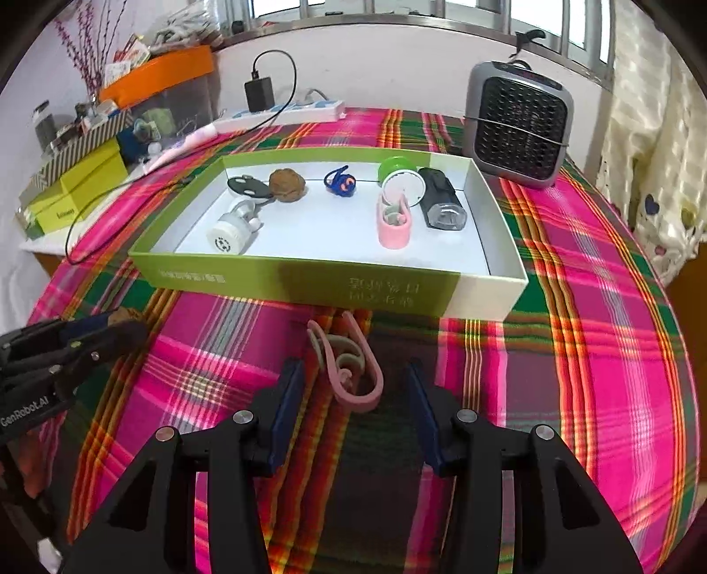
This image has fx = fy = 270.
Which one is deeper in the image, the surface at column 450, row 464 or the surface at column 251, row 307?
surface at column 251, row 307

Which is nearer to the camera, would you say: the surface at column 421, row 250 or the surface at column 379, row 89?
surface at column 421, row 250

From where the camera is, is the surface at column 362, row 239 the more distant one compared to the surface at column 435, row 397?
Yes.

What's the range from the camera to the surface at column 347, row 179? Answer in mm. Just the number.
205

